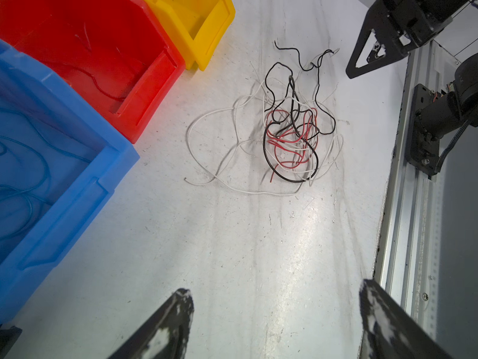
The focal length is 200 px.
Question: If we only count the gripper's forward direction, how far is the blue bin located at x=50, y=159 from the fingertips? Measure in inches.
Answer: 5.1

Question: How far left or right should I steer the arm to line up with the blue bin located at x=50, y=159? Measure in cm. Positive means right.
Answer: -21.7

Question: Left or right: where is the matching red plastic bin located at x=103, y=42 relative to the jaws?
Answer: left

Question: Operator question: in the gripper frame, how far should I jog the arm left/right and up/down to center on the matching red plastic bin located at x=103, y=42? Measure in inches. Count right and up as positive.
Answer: [-7.9, 4.6]

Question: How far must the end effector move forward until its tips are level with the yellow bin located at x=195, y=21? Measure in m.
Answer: 0.307

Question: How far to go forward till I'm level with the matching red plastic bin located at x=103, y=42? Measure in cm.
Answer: 23.5

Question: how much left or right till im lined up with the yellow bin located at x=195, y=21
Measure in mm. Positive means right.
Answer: -103

